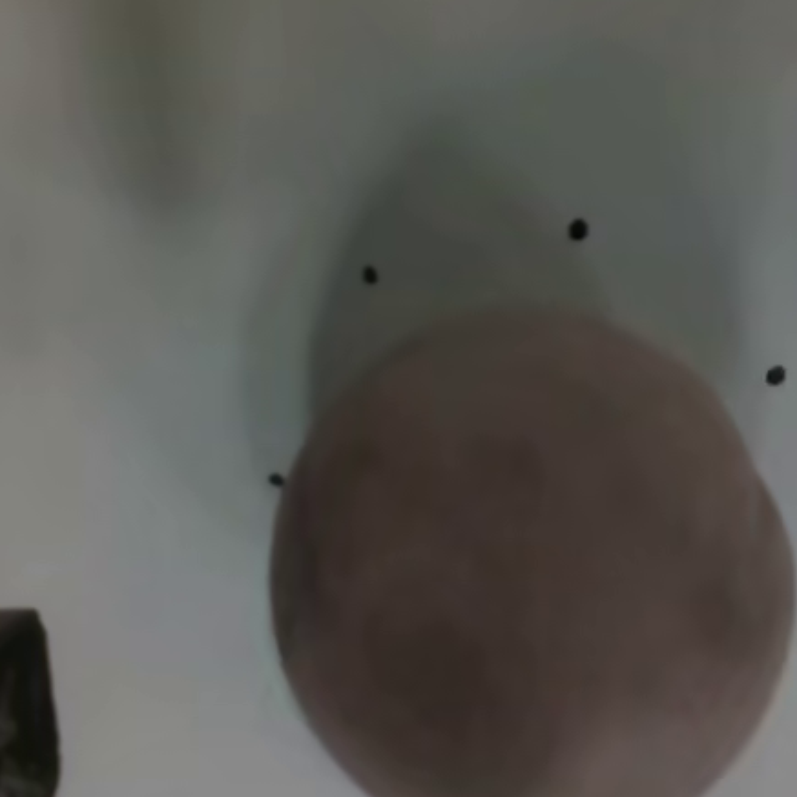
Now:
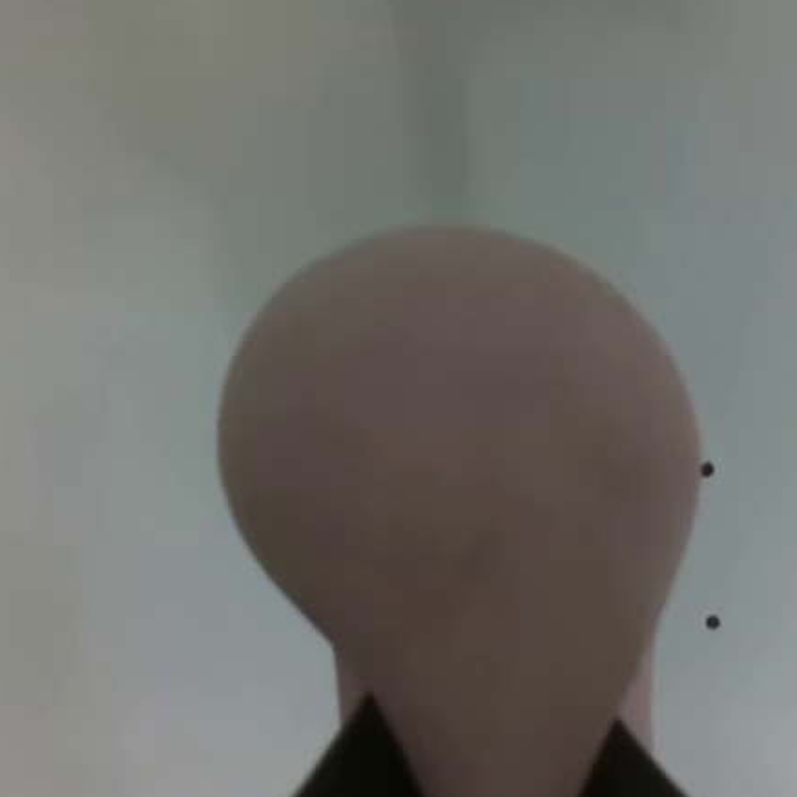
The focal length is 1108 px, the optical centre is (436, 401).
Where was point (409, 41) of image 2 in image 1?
out of view
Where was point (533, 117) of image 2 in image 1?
out of view
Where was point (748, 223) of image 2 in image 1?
out of view
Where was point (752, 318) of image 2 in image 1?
out of view
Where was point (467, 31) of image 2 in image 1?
out of view
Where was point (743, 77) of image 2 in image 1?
out of view
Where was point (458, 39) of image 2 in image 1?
out of view
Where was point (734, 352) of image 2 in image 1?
out of view
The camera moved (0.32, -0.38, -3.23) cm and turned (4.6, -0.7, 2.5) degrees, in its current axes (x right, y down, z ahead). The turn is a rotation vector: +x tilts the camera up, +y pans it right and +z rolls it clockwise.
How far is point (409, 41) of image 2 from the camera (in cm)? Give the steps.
In image 1: out of view, so can't triangulate
Depth by eye ≈ 17.8 cm
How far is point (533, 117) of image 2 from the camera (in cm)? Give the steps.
In image 1: out of view, so can't triangulate
Depth by eye ≈ 18.1 cm
